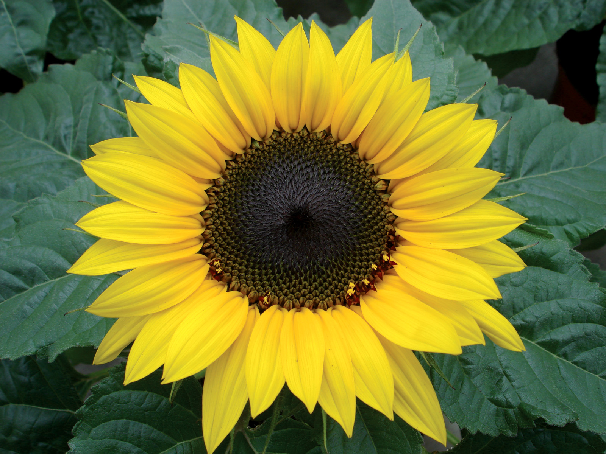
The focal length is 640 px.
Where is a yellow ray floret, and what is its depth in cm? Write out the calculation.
Position in the image: (130, 256)
Edges: (68, 269), (200, 245)
Apparent span = sqrt((200 - 68)**2 + (269 - 245)**2) = 134 px
Real span ~ 5.0 cm
Depth = focal length * real span / apparent span = 640 * 5.0 / 134 = 23.9 cm
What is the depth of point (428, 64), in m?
0.298
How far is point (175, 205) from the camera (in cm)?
25.3
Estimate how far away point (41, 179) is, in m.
0.339
